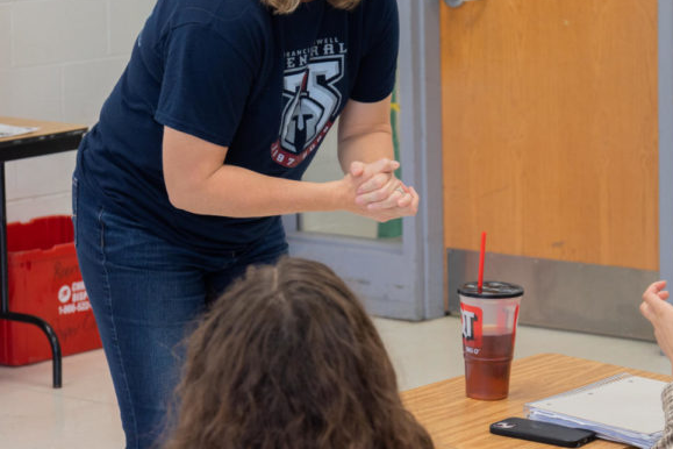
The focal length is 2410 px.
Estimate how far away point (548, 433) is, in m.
3.124
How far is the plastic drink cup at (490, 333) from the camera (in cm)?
343.8
